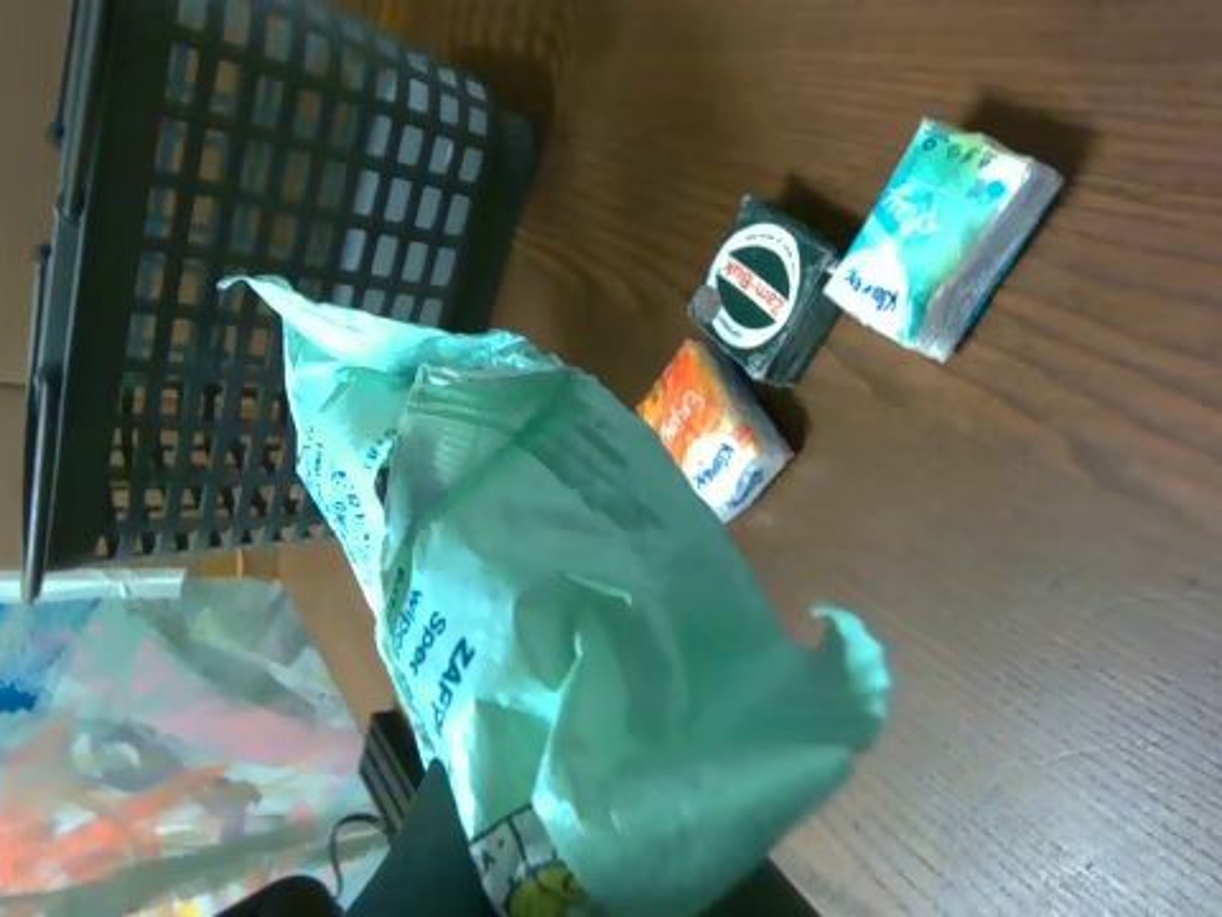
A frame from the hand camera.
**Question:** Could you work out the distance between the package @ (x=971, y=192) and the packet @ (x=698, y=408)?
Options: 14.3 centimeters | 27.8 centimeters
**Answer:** 14.3 centimeters

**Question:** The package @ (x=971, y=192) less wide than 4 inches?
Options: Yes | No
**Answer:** Yes

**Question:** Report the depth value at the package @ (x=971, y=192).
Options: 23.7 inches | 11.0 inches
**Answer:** 11.0 inches

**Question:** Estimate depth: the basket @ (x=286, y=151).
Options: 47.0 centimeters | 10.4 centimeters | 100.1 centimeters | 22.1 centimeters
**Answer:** 47.0 centimeters

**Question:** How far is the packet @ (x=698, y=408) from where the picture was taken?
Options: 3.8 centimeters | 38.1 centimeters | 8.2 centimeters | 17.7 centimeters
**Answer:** 38.1 centimeters

